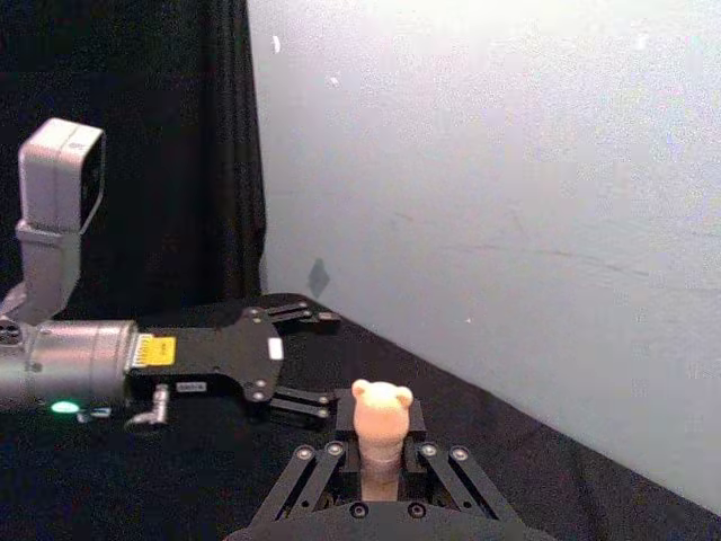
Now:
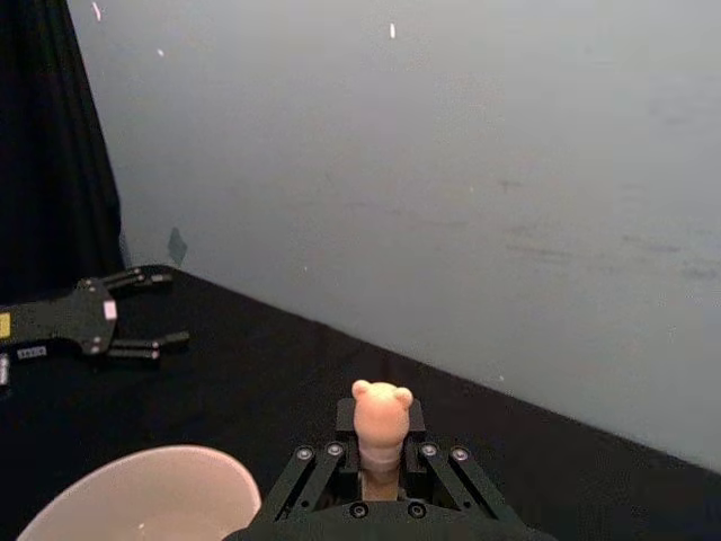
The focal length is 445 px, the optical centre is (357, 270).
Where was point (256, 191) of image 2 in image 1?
[420, 227]
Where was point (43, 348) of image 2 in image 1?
[203, 384]
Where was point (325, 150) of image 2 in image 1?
[517, 186]
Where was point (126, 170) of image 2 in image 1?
[279, 196]
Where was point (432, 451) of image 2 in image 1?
on the gripper
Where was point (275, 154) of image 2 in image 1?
[450, 188]
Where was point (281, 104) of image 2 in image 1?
[466, 132]
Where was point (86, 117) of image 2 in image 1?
[249, 143]
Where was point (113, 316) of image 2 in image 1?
[278, 357]
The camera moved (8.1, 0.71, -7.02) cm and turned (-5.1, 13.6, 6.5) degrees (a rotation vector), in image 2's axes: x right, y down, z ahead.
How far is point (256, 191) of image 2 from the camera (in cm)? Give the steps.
In image 1: (420, 227)
Lens distortion: small
With the camera's turn undone = (420, 227) rotated by (5.1, -13.6, -6.5) degrees = (306, 186)
Disparity in x = 306 − 256 = 50 px
Pixels from centre = 306 − 357 = -51 px
Depth = (focal length × move right − pixels from centre × move ahead) ÷ disparity = (445 × 8.1 − (-51) × (-7.02)) ÷ 50 = (3604.5 − 358.02) ÷ 50 = 3246.48 ÷ 50 = 64.9 cm
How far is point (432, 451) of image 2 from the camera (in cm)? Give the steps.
In image 1: it moves with the camera, so can't triangulate
Depth ≈ 13.3 cm
